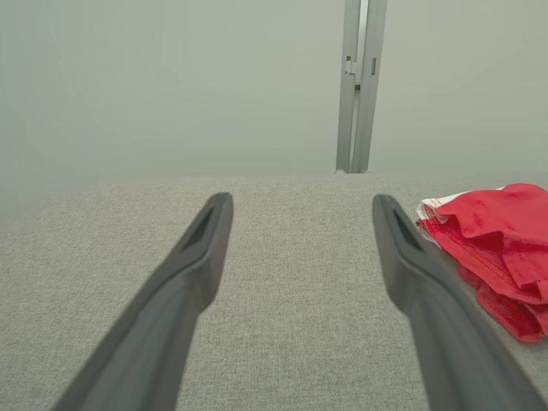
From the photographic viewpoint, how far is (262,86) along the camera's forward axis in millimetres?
746

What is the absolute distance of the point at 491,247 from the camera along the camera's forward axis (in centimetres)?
27.4

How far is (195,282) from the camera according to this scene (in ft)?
0.26

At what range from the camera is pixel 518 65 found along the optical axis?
70.3 cm

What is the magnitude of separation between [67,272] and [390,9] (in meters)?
0.70

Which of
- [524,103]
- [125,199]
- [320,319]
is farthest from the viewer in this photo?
[524,103]

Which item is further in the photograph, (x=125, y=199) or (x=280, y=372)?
(x=125, y=199)

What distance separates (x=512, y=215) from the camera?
0.31 metres

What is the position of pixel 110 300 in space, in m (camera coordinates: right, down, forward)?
(-0.136, 0.078, 0.299)

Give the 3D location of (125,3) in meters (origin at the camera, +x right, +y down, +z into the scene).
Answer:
(-0.292, -0.398, 0.669)

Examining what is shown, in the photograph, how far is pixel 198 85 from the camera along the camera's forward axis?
747 millimetres

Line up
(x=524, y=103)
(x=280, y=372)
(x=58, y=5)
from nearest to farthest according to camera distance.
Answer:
(x=280, y=372) → (x=58, y=5) → (x=524, y=103)

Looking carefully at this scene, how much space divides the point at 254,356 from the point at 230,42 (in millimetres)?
639

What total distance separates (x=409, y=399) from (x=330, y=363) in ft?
0.17

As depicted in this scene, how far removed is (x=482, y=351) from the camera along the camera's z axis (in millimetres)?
64

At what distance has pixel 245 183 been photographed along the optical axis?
1.607 ft

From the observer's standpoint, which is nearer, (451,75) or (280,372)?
(280,372)

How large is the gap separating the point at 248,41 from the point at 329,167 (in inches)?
13.19

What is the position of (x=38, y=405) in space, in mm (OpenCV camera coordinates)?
(-149, 127, 227)

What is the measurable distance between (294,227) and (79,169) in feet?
2.25

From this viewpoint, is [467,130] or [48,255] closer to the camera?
[48,255]

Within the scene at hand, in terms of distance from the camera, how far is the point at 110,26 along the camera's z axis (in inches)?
27.14
